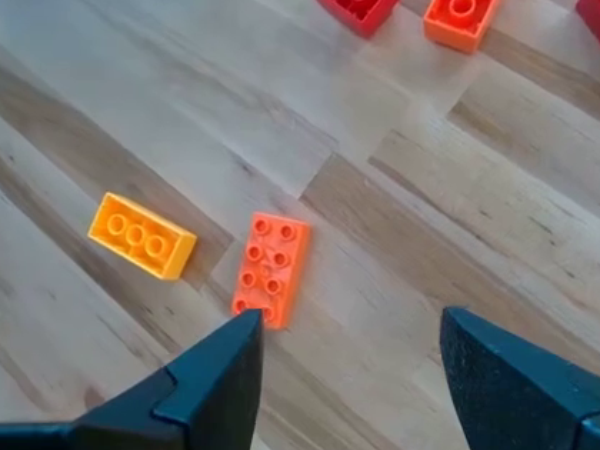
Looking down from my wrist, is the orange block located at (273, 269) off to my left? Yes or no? yes
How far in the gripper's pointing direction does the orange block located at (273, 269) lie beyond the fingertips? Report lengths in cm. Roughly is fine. 16 centimetres
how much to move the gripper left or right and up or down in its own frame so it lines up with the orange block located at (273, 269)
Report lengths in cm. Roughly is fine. left: 3 centimetres, then down: 5 centimetres
